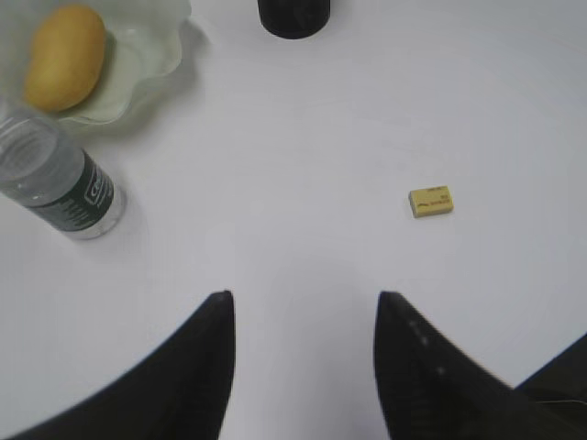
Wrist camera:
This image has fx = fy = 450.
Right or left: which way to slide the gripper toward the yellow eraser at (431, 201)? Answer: right
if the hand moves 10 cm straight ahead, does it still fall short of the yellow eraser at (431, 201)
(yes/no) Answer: Yes.
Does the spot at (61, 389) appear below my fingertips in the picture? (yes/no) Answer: Yes.
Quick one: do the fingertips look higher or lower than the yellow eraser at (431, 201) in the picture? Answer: Lower.
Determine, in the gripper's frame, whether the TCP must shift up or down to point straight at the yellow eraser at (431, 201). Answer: Down.
